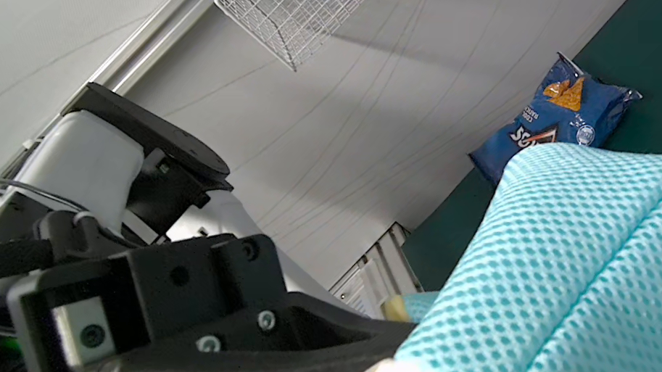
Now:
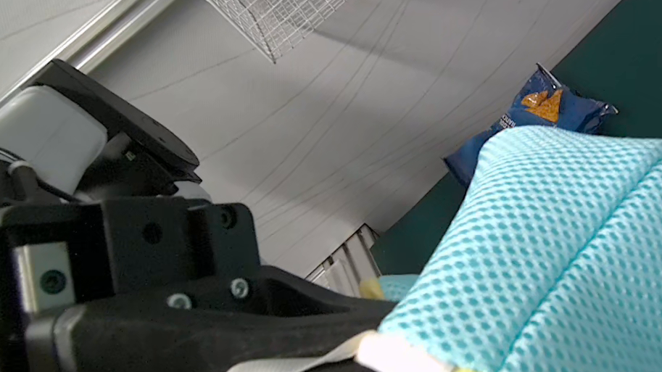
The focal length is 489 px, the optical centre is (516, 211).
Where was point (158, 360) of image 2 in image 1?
moved
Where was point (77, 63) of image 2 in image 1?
[117, 82]
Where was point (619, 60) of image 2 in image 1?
[643, 43]
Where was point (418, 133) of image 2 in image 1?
[442, 129]
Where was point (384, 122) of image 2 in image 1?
[408, 121]
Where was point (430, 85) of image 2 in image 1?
[451, 81]
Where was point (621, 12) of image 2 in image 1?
out of view
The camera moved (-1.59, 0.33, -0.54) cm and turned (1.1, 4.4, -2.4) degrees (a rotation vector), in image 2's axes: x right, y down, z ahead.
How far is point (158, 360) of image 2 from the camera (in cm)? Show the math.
Same point in image 1: it moved, so can't triangulate
Estimated depth ≈ 12.0 cm
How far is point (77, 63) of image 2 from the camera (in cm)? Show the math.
Same point in image 1: (117, 82)
Lens distortion: small, but non-square pixels can throw off triangulation
Estimated depth ≈ 51.9 cm
